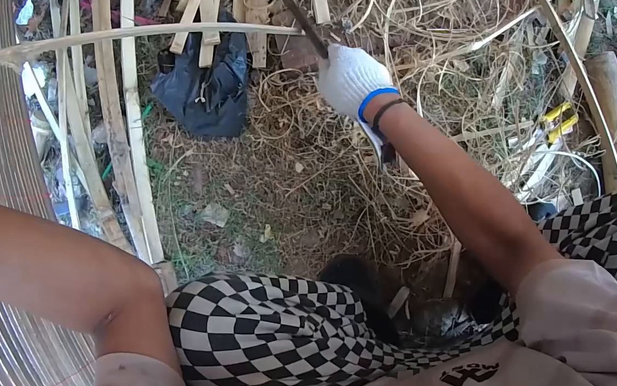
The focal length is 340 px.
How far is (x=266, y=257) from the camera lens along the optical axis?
0.639 metres

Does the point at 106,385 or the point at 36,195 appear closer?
the point at 106,385

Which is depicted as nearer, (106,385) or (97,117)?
(106,385)

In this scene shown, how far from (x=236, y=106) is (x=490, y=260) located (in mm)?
470

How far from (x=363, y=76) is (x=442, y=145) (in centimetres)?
13.3

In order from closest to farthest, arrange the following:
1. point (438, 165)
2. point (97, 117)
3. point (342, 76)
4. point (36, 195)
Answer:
point (438, 165) → point (342, 76) → point (36, 195) → point (97, 117)

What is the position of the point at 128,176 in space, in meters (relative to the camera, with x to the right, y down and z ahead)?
(-0.368, -0.031, 0.626)

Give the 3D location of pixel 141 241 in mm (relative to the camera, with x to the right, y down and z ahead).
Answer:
(-356, 108, 659)

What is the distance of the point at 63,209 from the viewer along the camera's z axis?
2.406ft

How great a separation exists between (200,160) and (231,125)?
0.326 feet

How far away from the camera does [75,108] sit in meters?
0.626

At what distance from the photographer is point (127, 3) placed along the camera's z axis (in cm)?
59.1

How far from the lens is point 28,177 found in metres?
0.529

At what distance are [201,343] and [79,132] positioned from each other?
1.993 ft

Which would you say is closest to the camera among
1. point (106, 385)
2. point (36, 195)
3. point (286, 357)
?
point (106, 385)

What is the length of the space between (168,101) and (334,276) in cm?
45.7

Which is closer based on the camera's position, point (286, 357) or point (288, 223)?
point (286, 357)

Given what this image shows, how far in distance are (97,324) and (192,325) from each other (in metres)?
0.085

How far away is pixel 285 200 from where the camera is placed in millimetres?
620

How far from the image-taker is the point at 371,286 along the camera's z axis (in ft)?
1.975

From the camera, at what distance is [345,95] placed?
0.413 metres

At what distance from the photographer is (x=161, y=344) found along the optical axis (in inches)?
9.72

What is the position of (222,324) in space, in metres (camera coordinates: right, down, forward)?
(-0.074, 0.116, 0.274)
